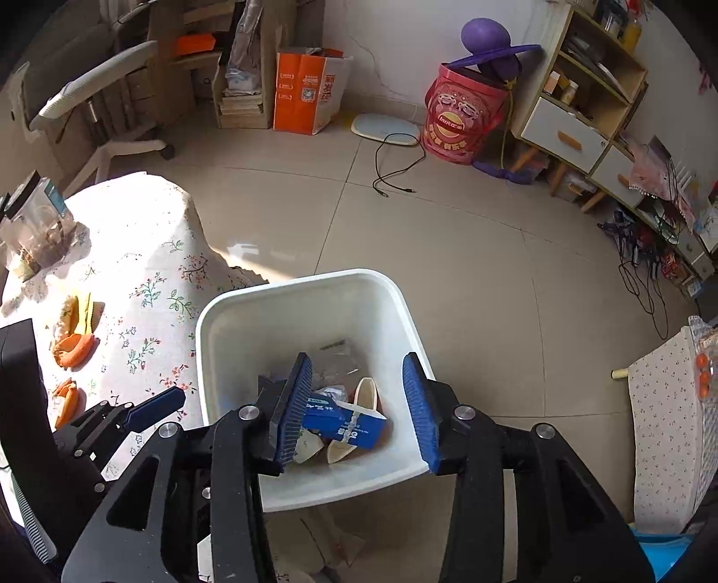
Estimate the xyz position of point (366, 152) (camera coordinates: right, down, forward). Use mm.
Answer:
(27, -495, 885)

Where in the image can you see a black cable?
(408, 190)

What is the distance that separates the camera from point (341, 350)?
443mm

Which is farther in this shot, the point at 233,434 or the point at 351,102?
the point at 351,102

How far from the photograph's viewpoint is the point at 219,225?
660 millimetres

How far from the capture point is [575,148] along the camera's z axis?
0.691 meters

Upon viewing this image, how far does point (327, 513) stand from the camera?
36.6cm

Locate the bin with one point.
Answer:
[287, 286]

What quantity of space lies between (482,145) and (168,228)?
1.060 metres

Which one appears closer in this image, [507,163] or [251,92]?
[251,92]

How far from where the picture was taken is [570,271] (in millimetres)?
744

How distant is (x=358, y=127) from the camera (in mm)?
957

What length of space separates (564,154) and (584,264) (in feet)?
1.406

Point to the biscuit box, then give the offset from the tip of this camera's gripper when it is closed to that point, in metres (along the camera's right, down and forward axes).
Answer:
[355, 428], offset (-0.006, 0.143, 0.206)

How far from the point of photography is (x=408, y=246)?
0.689m

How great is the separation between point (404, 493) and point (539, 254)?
2.565ft

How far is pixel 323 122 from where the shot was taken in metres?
0.920

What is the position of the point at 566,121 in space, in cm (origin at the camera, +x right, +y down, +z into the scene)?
(73.3, -60.6, 62.1)

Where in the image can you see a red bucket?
(462, 116)

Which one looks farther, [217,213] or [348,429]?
[217,213]

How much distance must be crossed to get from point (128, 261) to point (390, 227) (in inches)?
23.79
